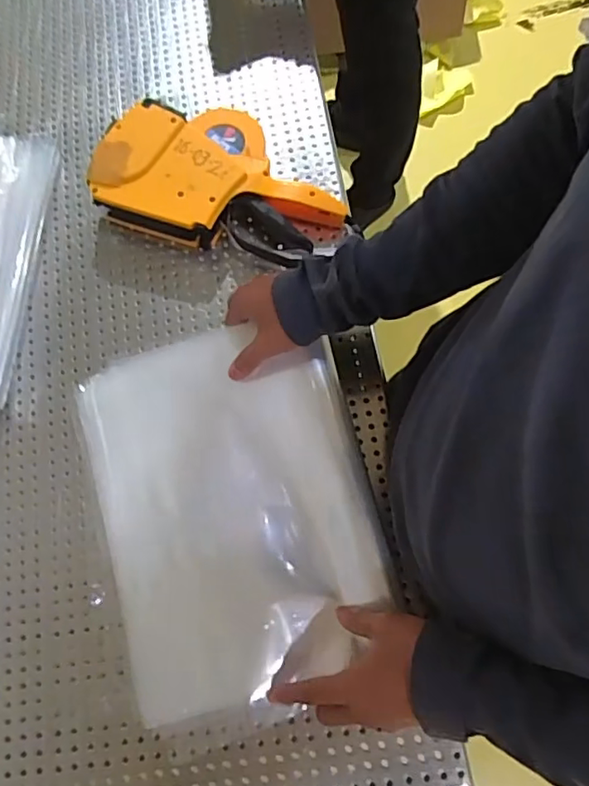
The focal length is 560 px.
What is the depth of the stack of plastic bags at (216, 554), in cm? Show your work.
Endpoints: (169, 345), (260, 703)
True size ≈ 32.8 cm
Size in the image = √((260 − 169)² + (703 − 345)²) = 369 px
Distance from the camera = focal length × true size ÷ size in the image = 560 × 32.8 ÷ 369 = 49.8 cm
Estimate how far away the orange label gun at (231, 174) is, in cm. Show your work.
Endpoints: (88, 164), (349, 216)
True size ≈ 28.6 cm
Size in the image = √((349 − 88)² + (216 − 164)²) = 266 px
Distance from the camera = focal length × true size ÷ size in the image = 560 × 28.6 ÷ 266 = 60.2 cm
